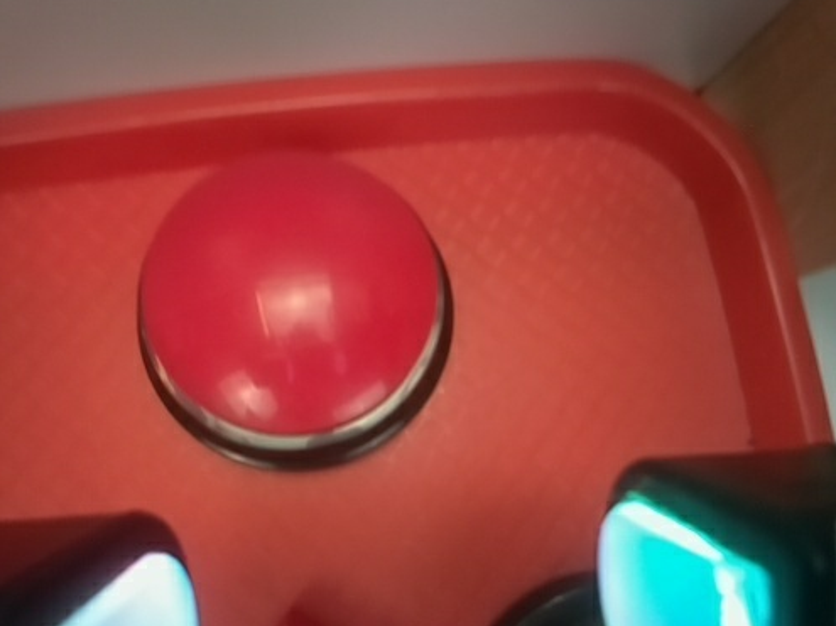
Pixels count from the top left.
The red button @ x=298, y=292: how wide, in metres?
0.073
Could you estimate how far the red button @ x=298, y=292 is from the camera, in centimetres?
12.6
